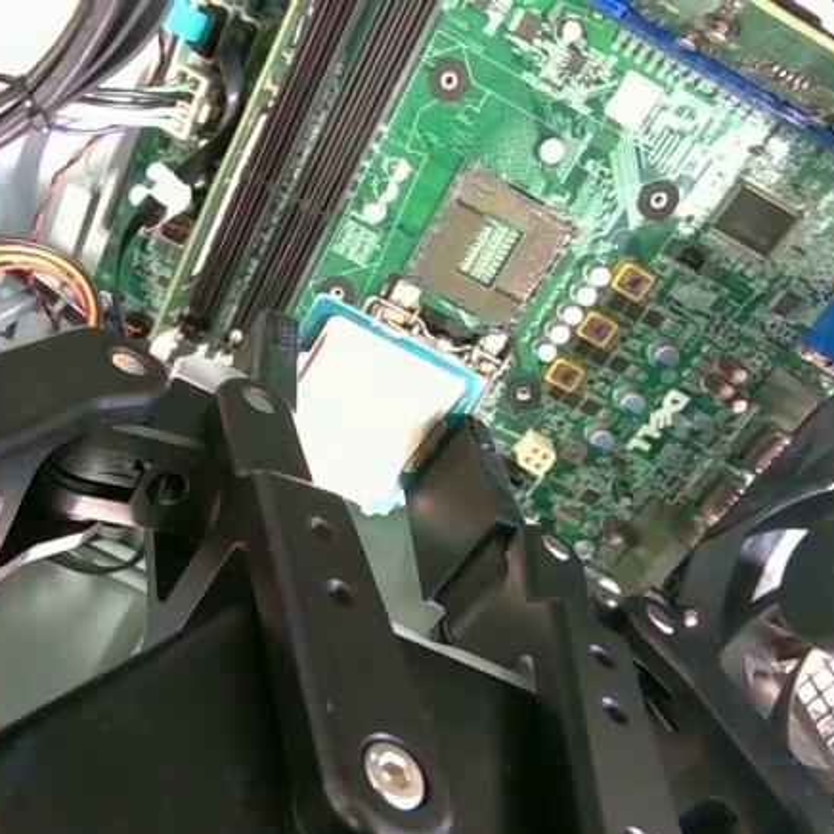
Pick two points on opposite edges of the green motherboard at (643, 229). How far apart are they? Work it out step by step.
Real size ≈ 14.2 cm
Opposite edges: (514, 479), (722, 80)
Size in pixels = √((722 - 514)² + (479 - 80)²) = 450 px
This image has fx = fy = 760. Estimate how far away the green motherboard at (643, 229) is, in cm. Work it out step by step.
Distance = focal length × real size / size in pixels = 760 × 14.2 / 450 = 24.0 cm
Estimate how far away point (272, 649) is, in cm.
7.5
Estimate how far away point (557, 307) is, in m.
0.254
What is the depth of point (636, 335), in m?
0.255
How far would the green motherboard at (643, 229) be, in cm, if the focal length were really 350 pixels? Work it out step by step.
Distance = focal length × real size / size in pixels = 350 × 14.2 / 450 = 11.0 cm
